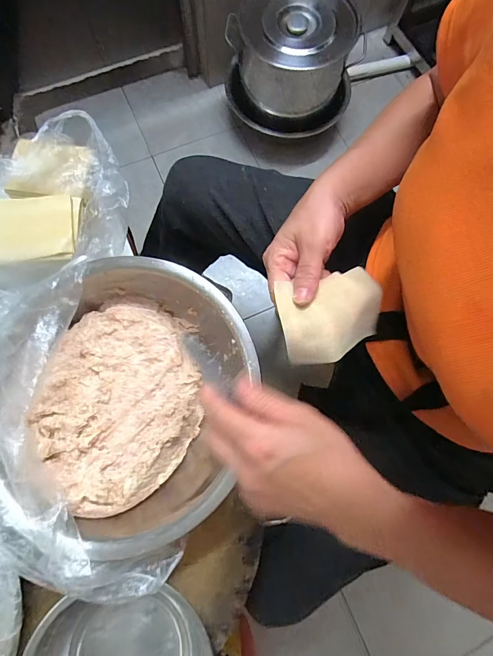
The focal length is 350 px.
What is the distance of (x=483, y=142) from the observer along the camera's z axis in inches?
8.06

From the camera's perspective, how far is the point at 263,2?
0.851 meters

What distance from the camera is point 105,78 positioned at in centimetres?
116.9

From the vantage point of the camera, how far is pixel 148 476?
361 millimetres

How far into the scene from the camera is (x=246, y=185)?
1.613 feet

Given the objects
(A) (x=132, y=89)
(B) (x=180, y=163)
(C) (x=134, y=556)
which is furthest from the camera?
(A) (x=132, y=89)

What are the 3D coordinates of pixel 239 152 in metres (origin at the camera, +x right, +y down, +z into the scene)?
(-0.027, -0.626, 1.182)

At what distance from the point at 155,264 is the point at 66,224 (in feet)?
0.451

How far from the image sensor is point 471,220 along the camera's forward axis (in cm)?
22.0

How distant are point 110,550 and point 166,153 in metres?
1.114

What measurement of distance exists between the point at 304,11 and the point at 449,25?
820mm

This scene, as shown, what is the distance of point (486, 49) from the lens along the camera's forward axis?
0.204m

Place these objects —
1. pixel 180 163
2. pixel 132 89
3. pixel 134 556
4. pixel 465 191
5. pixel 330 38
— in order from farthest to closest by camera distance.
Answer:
pixel 132 89
pixel 330 38
pixel 180 163
pixel 134 556
pixel 465 191

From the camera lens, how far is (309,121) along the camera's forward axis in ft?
3.382

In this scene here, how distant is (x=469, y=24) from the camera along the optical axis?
23.8 cm

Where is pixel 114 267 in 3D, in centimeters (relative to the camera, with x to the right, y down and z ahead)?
(-13.8, -6.5, 36.2)

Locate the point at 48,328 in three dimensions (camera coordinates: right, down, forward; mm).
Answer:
(-174, -2, 313)

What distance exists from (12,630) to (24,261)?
0.351 metres

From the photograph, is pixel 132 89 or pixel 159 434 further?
pixel 132 89

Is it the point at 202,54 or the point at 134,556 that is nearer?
the point at 134,556

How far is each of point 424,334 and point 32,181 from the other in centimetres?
49.3

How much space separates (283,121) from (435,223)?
957 mm
